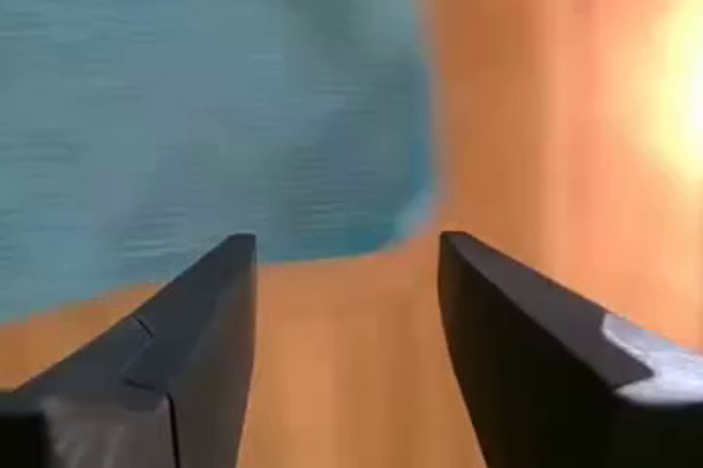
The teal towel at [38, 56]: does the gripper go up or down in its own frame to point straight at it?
Up.

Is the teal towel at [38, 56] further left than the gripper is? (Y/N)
Y.

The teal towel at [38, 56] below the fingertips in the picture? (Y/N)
N.

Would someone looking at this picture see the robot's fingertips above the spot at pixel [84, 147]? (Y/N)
N.

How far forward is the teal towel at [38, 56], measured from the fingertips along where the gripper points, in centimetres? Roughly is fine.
3 cm.

